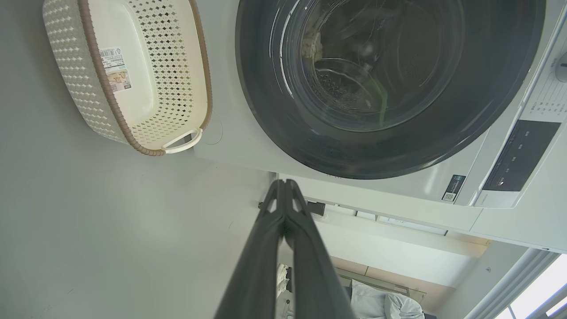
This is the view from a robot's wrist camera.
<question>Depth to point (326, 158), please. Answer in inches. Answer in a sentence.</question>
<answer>Seen from the camera, point (326, 158) lies at a depth of 17.9 inches.</answer>
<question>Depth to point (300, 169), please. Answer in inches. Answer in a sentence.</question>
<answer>Seen from the camera, point (300, 169) lies at a depth of 20.7 inches.</answer>
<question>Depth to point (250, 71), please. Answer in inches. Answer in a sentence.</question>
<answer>Seen from the camera, point (250, 71) lies at a depth of 16.8 inches.</answer>
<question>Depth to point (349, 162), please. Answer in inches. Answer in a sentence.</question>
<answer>Seen from the camera, point (349, 162) lies at a depth of 17.5 inches.</answer>
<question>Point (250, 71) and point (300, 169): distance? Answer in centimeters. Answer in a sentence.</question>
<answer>The Euclidean distance from point (250, 71) to point (300, 169) measures 25.0 centimeters.</answer>
